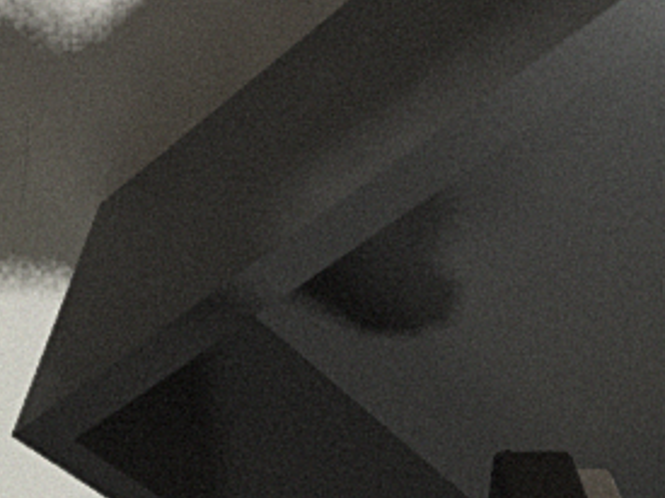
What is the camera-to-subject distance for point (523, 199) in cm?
12.9

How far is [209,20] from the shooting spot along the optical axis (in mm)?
118

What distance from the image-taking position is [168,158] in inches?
4.92

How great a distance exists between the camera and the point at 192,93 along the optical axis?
12.3 cm

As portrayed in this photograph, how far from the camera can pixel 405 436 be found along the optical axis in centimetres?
15.6

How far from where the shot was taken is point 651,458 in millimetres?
158
